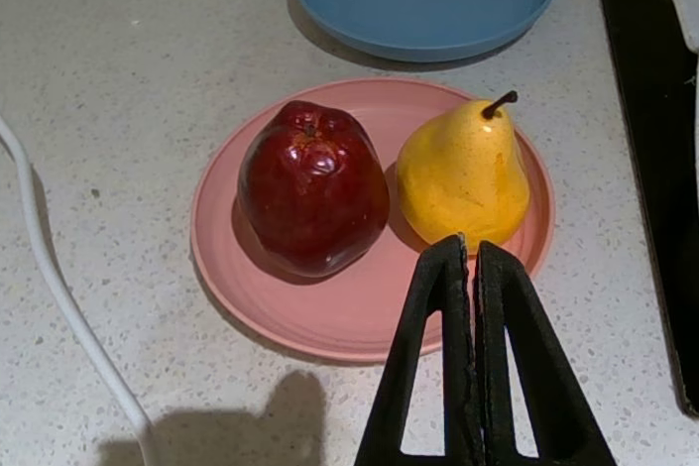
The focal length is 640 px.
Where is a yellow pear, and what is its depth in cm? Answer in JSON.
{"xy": [461, 170], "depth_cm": 27.9}
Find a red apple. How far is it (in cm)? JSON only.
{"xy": [311, 174], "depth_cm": 26.2}
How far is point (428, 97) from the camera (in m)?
0.38
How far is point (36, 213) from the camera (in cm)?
33.6
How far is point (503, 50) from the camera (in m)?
0.43
